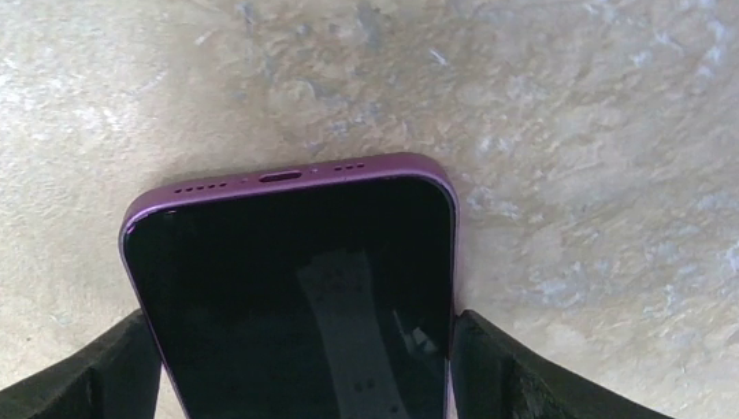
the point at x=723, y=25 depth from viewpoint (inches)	4.6
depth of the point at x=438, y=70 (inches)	4.5
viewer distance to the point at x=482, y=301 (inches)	5.9
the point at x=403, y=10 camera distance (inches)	4.3
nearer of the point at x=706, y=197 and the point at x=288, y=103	point at x=288, y=103
